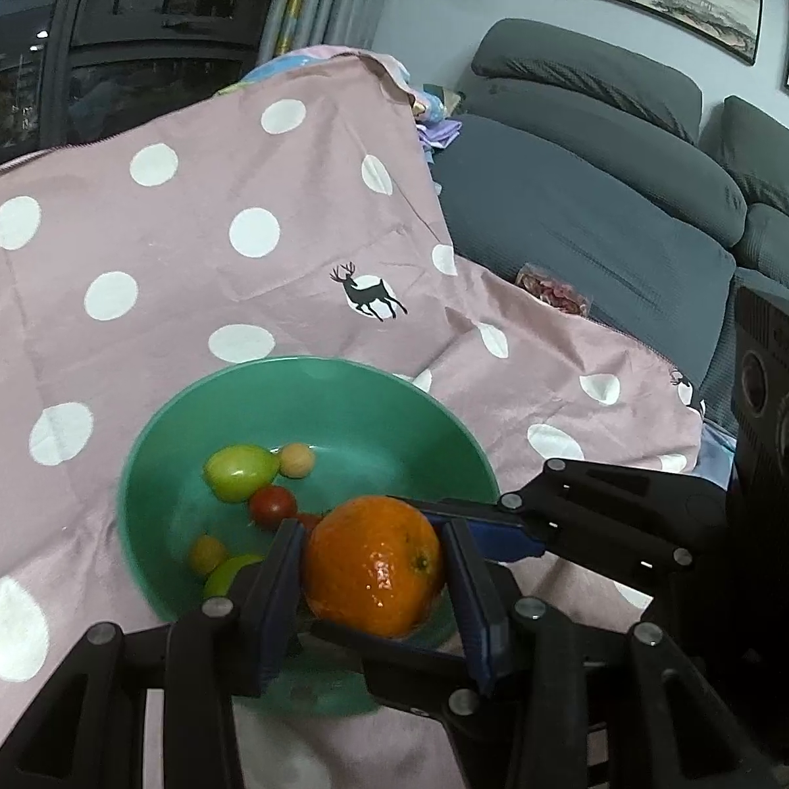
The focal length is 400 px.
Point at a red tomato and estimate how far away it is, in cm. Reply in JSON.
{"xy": [272, 507], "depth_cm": 24.9}
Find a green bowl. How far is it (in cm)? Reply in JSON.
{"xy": [351, 401], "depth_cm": 29.1}
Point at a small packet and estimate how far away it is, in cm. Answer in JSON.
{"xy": [552, 293], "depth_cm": 55.2}
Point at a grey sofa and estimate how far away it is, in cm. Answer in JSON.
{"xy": [587, 218], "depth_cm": 57.7}
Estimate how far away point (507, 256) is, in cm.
59.1
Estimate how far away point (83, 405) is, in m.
0.29
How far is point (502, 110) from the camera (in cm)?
65.7
